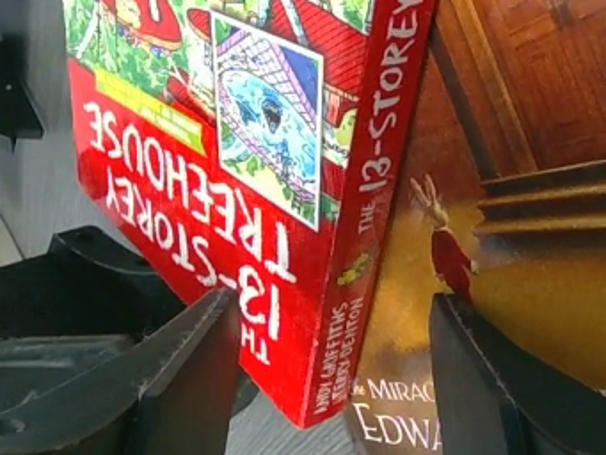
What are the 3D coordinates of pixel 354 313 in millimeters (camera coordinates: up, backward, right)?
(-20, -165, 12)

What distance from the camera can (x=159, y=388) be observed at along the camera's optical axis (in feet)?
0.295

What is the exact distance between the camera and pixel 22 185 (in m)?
0.455

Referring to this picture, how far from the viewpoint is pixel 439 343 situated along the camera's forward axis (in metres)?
0.136

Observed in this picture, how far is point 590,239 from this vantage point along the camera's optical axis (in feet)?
0.362

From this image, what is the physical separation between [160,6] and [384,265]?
3.28 inches

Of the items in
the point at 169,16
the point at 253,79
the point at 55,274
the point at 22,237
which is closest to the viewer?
the point at 253,79

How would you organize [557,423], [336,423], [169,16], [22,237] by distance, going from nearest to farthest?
[557,423] < [169,16] < [336,423] < [22,237]

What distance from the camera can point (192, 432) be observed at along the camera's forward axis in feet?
0.347

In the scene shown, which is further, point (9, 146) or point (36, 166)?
point (36, 166)

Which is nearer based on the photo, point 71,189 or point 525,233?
point 525,233

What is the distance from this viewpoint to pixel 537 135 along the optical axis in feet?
0.369

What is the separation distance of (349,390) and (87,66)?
0.419 feet

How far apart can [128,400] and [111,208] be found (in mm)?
168

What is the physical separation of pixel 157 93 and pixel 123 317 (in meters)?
0.086

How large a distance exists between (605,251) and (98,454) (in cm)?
8.1

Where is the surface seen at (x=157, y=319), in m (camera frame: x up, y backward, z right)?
(-0.031, -0.237, -0.049)

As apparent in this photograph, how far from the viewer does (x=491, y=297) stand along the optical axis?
0.134 meters

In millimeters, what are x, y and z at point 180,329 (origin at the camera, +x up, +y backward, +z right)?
(-17, -116, -20)

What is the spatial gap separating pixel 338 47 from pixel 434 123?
2.3 centimetres

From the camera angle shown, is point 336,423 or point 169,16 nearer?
point 169,16

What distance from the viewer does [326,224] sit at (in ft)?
0.479

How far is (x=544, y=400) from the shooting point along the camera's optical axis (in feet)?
0.274
